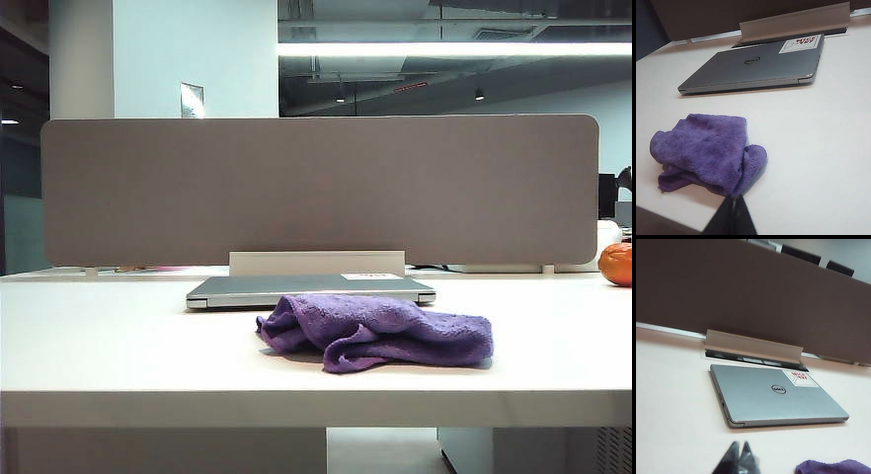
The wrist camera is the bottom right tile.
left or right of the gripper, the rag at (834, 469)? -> Right for the rag at (834, 469).
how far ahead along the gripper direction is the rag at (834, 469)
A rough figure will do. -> Approx. 19 cm.
